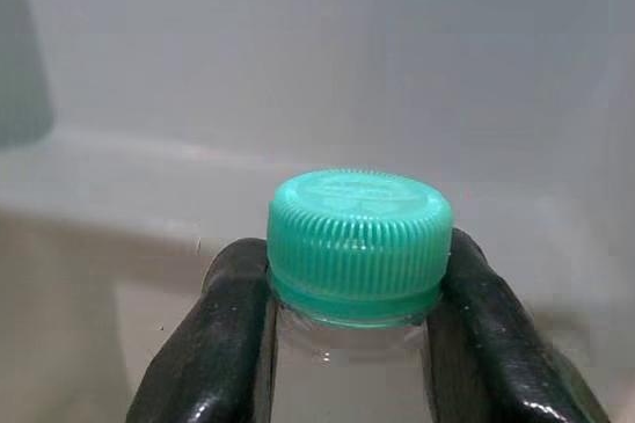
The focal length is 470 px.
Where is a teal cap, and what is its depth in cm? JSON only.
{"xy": [358, 242], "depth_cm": 6.7}
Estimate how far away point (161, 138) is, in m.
0.237
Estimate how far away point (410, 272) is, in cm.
7.0
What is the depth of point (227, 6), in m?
0.198
